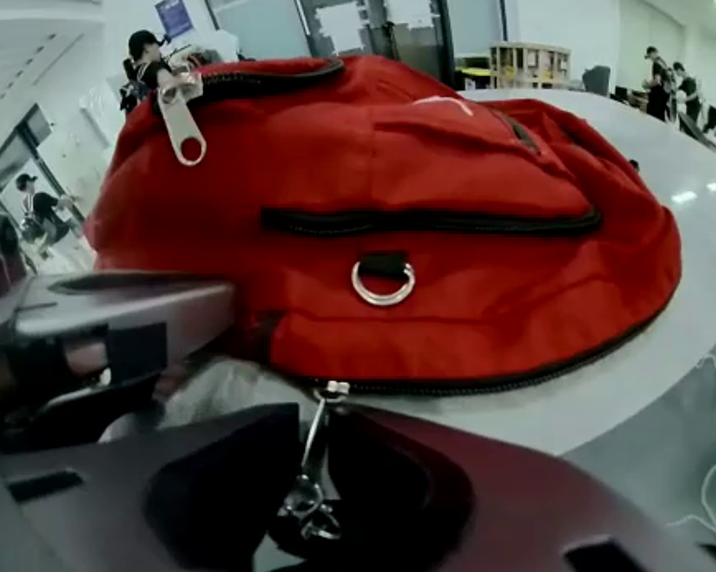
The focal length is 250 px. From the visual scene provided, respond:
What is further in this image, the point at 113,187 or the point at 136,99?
the point at 136,99

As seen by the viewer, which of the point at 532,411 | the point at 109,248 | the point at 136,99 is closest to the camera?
the point at 532,411

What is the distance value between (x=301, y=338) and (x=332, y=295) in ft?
0.09

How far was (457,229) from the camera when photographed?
126 mm

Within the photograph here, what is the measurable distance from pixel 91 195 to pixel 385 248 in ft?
12.20

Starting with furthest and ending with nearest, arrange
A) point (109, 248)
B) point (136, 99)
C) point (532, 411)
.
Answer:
1. point (136, 99)
2. point (109, 248)
3. point (532, 411)

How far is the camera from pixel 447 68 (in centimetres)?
254.5

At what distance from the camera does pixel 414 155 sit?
0.12 m

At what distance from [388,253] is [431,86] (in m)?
0.21

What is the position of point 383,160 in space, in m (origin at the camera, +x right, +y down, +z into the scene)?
(0.014, -0.062, 0.118)

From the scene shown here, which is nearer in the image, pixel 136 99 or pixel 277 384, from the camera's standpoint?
pixel 277 384

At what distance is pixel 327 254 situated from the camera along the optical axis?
5.00 inches

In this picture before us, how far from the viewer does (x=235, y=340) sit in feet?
0.40

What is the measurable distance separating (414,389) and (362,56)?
0.940 ft

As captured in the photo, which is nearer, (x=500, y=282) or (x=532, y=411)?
(x=532, y=411)

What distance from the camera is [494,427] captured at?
0.387 feet

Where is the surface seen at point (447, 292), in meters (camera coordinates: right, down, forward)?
(0.046, 0.003, 0.128)

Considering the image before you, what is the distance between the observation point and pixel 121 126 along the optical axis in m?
1.57

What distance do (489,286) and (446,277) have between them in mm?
23

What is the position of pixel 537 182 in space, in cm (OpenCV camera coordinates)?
(10.1, -5.6, 12.1)

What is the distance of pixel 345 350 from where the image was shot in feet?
0.37

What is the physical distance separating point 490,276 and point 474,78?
372.9 cm

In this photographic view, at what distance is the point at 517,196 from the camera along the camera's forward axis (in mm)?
120
